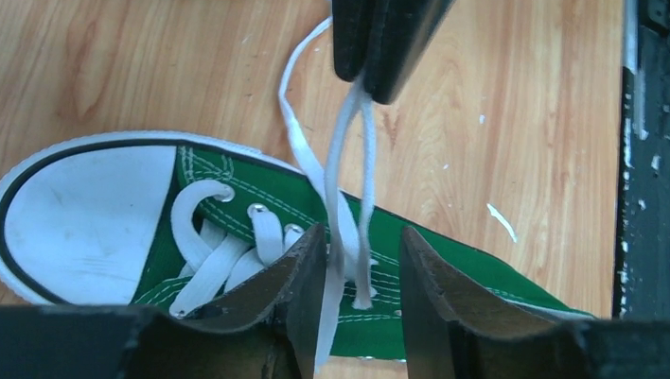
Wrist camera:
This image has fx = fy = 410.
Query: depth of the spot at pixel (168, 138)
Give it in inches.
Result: 7.0 inches
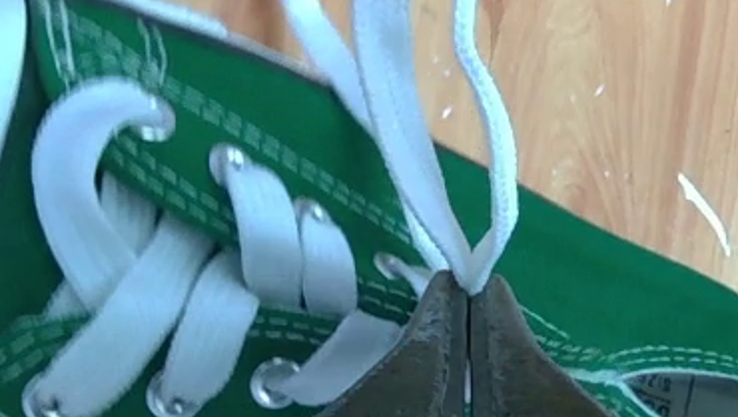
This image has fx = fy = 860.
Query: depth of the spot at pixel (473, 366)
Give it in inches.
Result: 4.0 inches
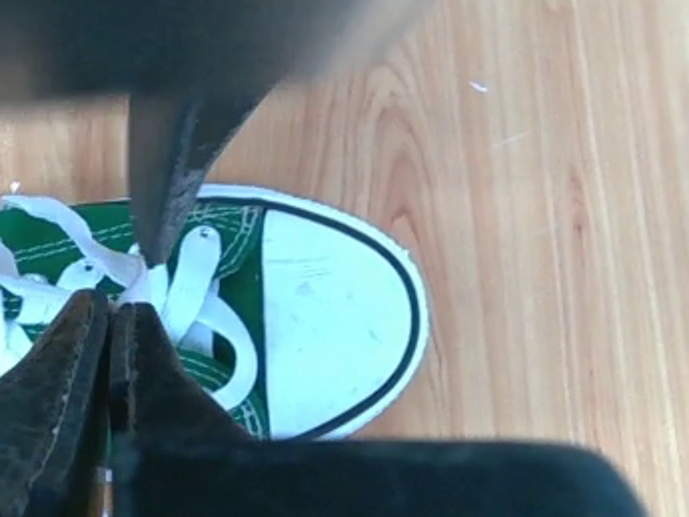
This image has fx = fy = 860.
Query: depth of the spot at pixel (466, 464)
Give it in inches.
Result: 1.4 inches
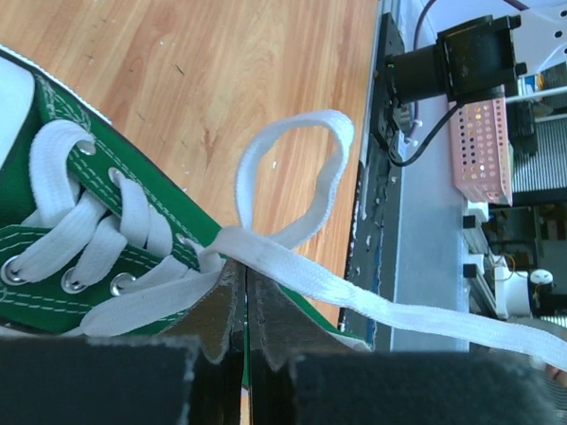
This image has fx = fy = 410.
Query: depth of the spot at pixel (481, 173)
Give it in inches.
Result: 32.9 inches
